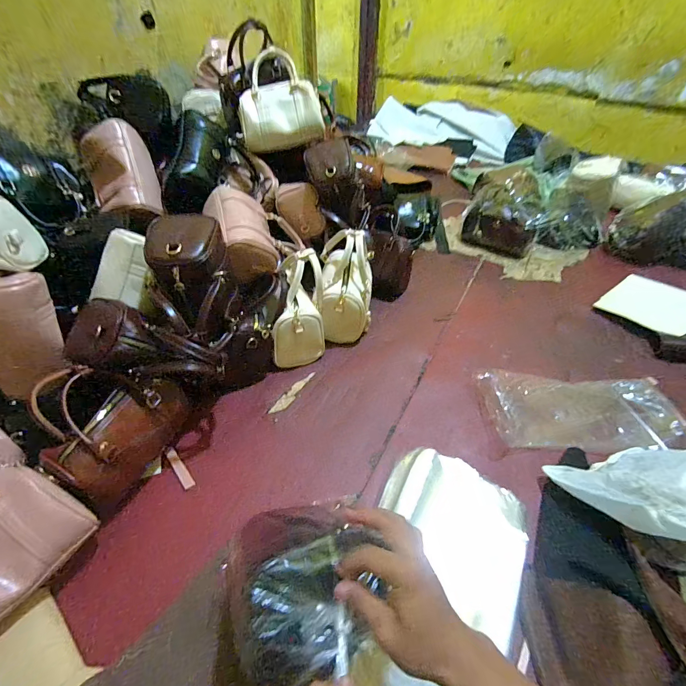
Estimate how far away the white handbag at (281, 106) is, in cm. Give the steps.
Edge pixels: (272, 45), (272, 152)
Real span ~ 30.3 cm
Span in the image = 152 - 45 = 107 px
Focal length ~ 350 px
Depth = focal length * real span / span in the image = 350 * 30.3 / 107 = 99.1 cm
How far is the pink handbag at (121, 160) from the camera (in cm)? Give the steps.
Edge pixels: (105, 119), (136, 209)
Real span ~ 23.7 cm
Span in the image = sqrt((136 - 105)**2 + (209 - 119)**2) = 95 px
Depth = focal length * real span / span in the image = 350 * 23.7 / 95 = 87.3 cm
